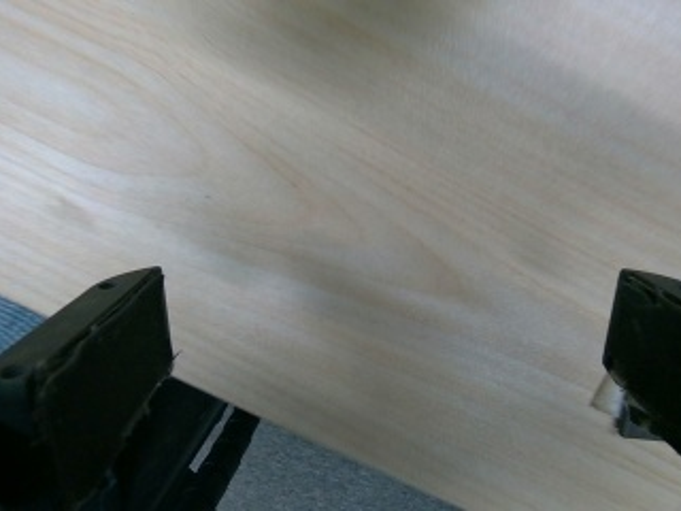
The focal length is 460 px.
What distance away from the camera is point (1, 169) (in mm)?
128

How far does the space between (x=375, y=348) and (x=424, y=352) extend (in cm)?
1.4

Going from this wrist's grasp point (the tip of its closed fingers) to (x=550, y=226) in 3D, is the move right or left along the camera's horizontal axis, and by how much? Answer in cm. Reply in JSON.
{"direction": "right", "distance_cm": 4.4}

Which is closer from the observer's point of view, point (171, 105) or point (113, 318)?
point (113, 318)

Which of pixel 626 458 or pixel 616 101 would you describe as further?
pixel 626 458

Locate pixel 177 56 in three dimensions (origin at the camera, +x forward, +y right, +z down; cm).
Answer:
(11.8, -4.1, -5.1)

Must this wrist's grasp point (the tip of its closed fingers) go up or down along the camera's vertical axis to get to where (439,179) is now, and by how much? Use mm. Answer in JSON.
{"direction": "up", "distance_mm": 26}

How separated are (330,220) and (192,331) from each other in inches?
2.03

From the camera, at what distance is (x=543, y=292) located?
0.12 m

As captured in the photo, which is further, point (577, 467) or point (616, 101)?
point (577, 467)

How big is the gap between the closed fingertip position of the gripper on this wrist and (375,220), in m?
0.02

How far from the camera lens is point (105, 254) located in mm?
131

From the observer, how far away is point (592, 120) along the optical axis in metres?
0.11

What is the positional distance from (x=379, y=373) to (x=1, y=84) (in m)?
0.13

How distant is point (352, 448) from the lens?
138mm

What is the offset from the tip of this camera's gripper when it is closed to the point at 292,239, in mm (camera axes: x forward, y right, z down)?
(13, -23, -11)

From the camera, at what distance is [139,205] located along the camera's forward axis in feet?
0.42

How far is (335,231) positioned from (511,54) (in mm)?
62

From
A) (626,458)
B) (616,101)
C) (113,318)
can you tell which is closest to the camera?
(113,318)

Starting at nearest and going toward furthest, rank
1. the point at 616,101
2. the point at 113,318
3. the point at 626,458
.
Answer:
the point at 113,318
the point at 616,101
the point at 626,458

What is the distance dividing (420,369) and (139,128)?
101mm

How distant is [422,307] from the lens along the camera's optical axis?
0.13 metres

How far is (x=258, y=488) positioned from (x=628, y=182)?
882mm

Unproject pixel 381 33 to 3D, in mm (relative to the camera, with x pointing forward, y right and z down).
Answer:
(113, 10, -54)

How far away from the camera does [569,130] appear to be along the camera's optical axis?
4.48 inches

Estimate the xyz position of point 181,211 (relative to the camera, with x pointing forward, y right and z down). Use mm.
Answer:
(126, -43, -12)

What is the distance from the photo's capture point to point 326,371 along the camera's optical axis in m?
0.13
